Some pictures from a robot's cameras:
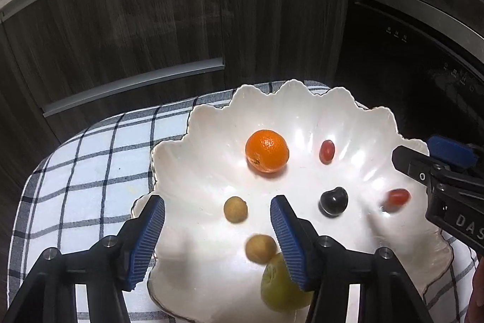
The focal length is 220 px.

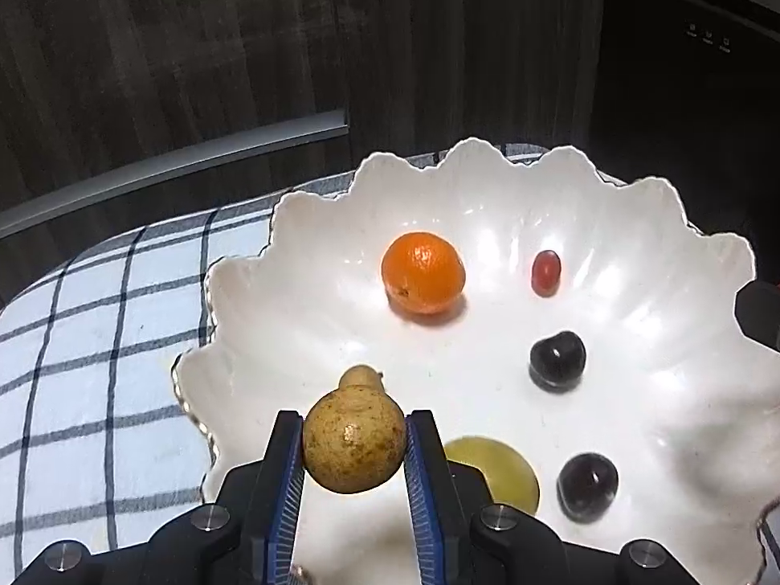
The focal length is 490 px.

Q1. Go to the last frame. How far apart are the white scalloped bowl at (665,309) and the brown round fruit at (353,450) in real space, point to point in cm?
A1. About 22.4 centimeters.

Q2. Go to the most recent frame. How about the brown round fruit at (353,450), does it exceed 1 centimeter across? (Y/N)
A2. Y.

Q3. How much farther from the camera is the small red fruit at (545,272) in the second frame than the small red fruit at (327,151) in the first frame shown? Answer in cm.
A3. 4.7 centimeters.

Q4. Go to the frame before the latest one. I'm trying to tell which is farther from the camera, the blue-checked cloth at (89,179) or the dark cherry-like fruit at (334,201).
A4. The blue-checked cloth.

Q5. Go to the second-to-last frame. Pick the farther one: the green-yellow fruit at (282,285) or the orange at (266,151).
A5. The orange.

